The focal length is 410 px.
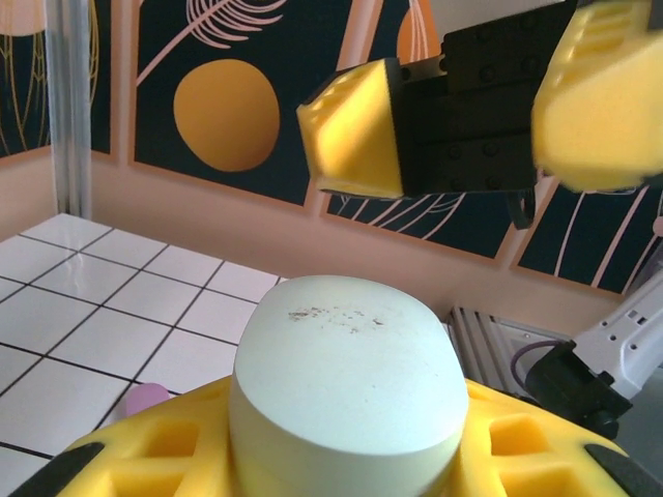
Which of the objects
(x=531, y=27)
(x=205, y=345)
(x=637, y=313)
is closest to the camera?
(x=531, y=27)

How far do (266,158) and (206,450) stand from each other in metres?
0.664

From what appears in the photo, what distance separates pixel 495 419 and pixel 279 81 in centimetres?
65.0

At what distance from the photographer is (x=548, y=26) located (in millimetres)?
148

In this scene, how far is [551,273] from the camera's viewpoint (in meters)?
0.725

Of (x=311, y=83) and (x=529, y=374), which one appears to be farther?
(x=311, y=83)

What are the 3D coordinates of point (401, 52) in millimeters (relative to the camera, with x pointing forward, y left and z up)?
(599, -106, 292)

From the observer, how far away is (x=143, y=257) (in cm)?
65.3

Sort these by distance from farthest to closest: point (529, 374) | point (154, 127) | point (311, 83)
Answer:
point (154, 127), point (311, 83), point (529, 374)

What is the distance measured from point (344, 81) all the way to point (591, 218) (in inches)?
26.28

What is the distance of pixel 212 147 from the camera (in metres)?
0.692

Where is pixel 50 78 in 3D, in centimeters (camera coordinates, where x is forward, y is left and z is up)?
(63.0, 43.4, 26.8)

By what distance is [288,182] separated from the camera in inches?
27.78

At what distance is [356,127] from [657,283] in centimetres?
40.9

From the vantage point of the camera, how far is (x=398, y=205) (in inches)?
27.63

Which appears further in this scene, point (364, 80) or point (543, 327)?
point (543, 327)

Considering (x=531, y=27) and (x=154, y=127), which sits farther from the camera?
(x=154, y=127)

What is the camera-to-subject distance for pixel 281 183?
27.86 inches

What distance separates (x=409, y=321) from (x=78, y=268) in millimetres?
637

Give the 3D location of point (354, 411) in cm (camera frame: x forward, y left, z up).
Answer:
(5.6, -0.3, -2.2)

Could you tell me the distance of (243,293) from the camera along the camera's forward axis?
637mm

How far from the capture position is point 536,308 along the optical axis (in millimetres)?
757

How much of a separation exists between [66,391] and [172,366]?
0.106 meters
